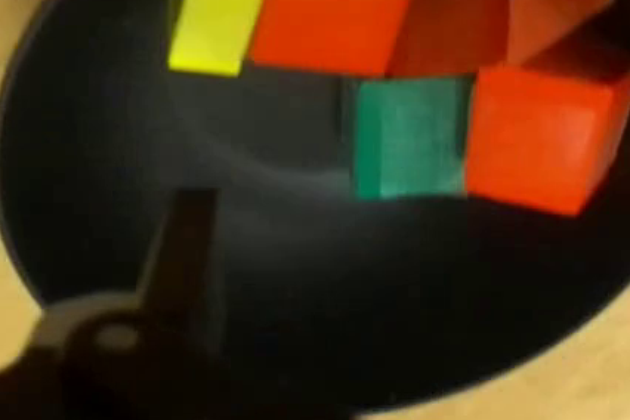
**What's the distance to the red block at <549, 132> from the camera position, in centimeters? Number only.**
27.1

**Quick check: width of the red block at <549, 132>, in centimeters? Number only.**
3.8

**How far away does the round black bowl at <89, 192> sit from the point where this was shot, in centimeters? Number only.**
29.4

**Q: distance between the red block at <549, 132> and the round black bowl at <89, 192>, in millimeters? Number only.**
123

